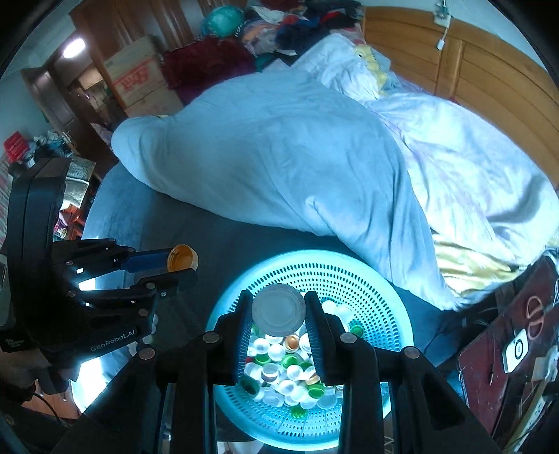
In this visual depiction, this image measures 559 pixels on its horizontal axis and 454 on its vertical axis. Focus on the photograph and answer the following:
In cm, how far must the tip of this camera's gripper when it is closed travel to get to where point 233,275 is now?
40.8

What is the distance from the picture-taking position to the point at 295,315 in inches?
3.96

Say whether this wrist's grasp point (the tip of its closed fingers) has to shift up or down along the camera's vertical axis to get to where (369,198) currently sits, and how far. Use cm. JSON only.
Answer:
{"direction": "up", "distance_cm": 12.9}

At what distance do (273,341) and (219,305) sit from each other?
122 mm

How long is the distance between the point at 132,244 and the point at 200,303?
401mm

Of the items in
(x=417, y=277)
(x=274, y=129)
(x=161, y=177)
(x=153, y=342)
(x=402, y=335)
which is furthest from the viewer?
(x=161, y=177)

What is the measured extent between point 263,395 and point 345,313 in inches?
8.99

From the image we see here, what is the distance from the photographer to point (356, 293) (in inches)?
15.15

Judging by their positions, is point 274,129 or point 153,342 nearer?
point 153,342

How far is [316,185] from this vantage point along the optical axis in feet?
1.47

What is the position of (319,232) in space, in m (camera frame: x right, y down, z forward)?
(0.100, -0.020, 0.479)

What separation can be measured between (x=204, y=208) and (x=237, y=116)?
1.534 ft

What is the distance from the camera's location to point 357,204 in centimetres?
43.0

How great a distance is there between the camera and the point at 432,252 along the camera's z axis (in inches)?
13.20

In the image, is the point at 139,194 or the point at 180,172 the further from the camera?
the point at 139,194

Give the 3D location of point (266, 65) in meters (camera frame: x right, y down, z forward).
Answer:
(-0.067, -1.253, 1.157)

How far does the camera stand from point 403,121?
494 mm

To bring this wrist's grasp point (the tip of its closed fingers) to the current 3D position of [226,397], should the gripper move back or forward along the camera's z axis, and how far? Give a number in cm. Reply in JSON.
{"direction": "forward", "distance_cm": 16.0}

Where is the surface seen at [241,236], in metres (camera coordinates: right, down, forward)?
(-0.090, -0.012, 0.574)

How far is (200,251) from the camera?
0.58 metres

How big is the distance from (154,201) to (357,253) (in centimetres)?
75.3

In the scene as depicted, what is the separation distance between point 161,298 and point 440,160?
608mm

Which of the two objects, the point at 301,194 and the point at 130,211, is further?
the point at 130,211

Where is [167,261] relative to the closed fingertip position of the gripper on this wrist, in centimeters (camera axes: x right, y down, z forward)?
(-10.3, -1.7, 5.4)

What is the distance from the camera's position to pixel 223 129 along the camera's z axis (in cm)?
78.5

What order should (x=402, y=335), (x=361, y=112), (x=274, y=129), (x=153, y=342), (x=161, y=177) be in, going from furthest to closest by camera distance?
1. (x=161, y=177)
2. (x=274, y=129)
3. (x=361, y=112)
4. (x=153, y=342)
5. (x=402, y=335)

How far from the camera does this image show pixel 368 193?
43.5cm
